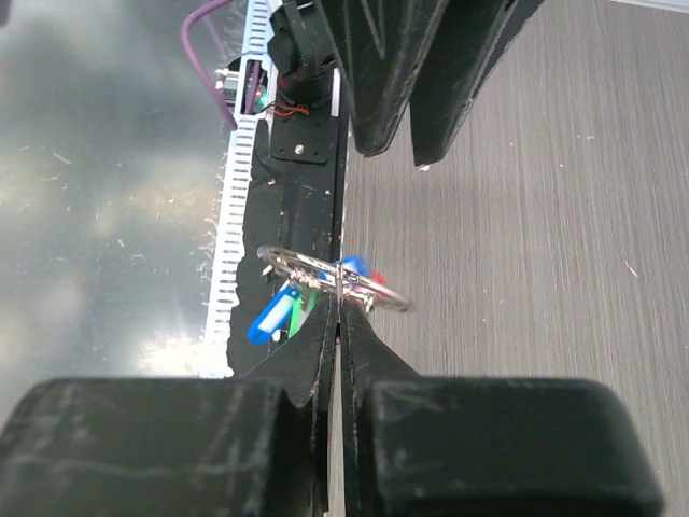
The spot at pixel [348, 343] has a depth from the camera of 10.2 cm.
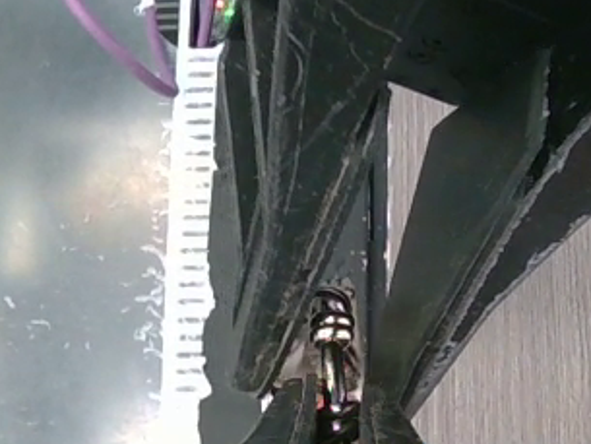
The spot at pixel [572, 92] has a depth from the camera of 12.5 cm.
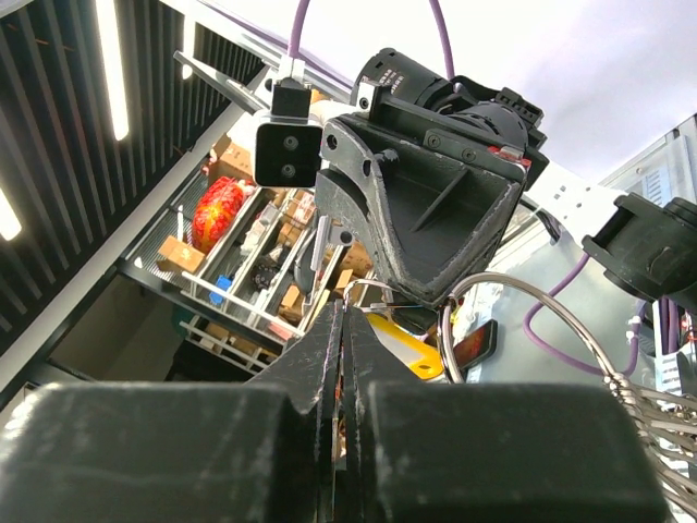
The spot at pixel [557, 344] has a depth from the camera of 61.3 cm.
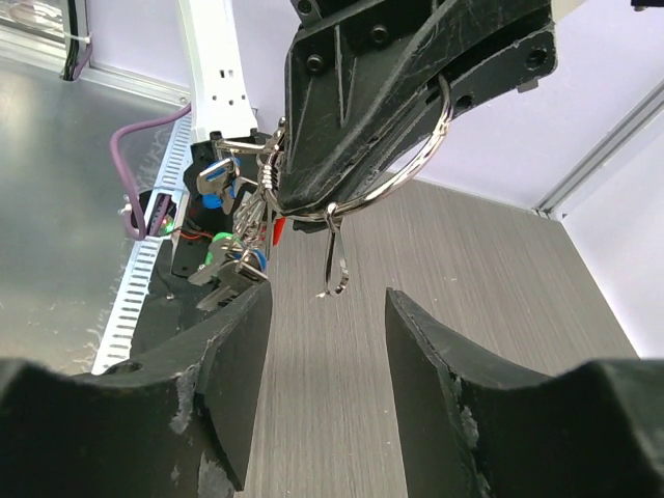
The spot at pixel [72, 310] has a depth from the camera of 41.1 cm.
